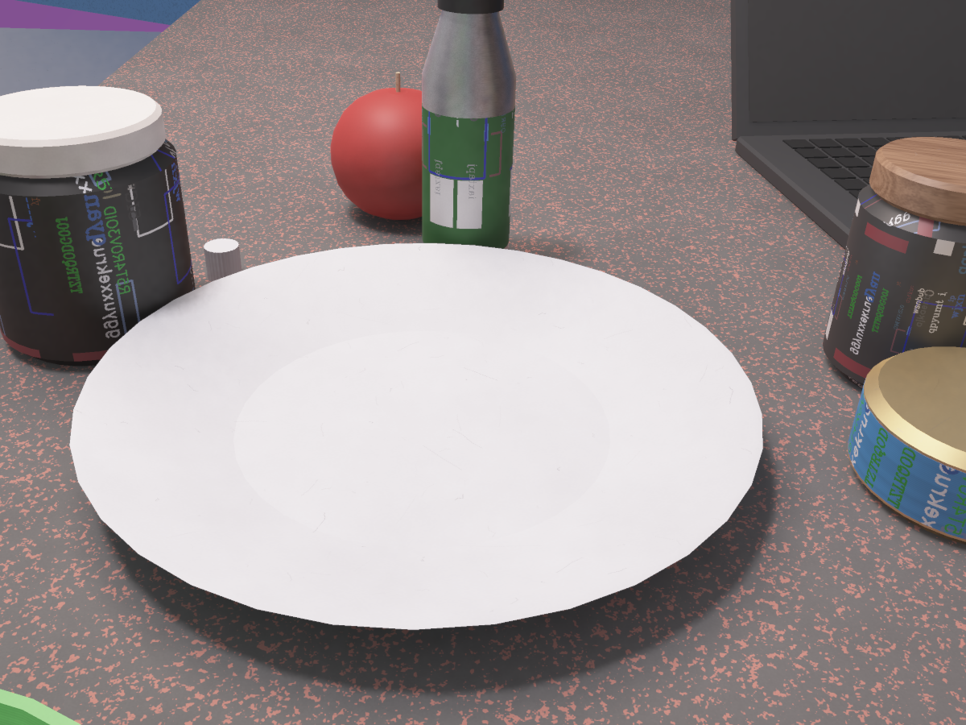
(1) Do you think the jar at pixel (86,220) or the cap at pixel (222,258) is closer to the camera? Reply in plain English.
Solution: The closer one is the jar.
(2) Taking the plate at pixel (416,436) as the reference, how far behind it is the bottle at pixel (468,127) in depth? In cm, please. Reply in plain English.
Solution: Approximately 7.8cm.
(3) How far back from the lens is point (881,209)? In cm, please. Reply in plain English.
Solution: Depth: 37.8cm.
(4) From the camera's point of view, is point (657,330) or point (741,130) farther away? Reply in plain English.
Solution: Point (741,130) is the more distant one.
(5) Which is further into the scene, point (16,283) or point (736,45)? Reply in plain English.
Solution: Farther: point (736,45)
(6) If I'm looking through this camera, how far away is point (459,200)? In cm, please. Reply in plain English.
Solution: Its depth is about 46.2cm.
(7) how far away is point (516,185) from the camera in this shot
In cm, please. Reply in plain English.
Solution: Depth: 60.5cm.
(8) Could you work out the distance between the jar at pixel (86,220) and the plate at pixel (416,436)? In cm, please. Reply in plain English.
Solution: About 15.2cm.
